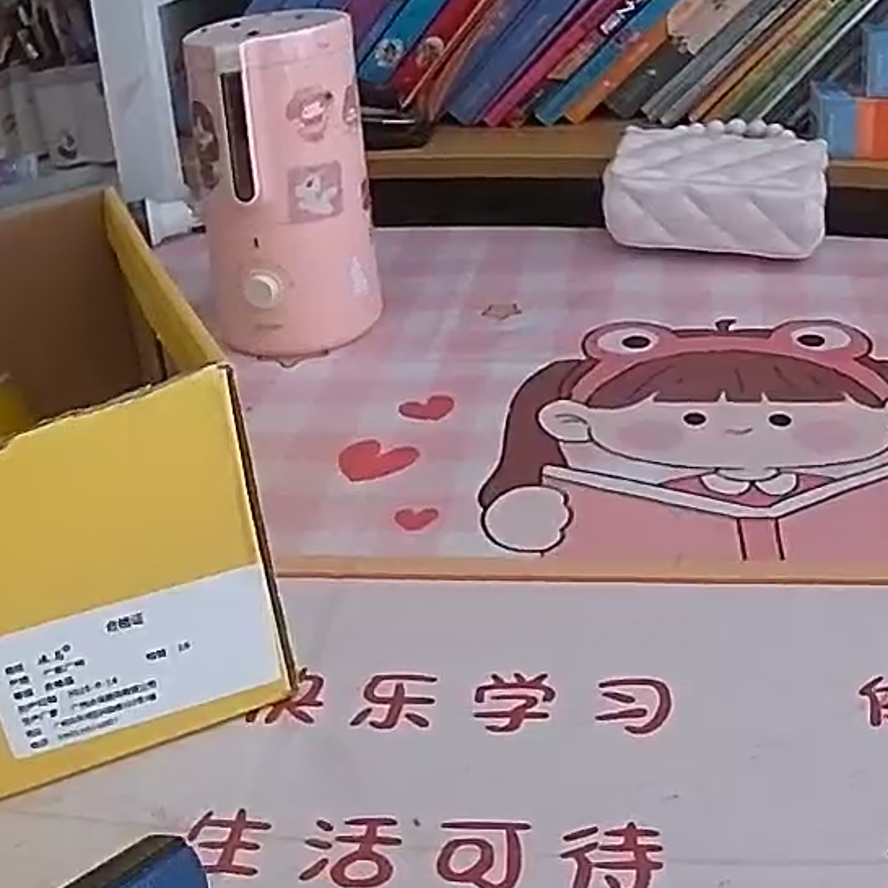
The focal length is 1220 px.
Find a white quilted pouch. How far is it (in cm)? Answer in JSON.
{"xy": [719, 204], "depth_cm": 63.7}
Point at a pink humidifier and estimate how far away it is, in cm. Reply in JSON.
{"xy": [283, 195], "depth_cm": 53.0}
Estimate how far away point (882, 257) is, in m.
0.669
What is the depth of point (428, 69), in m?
0.752
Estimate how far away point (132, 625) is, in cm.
32.8
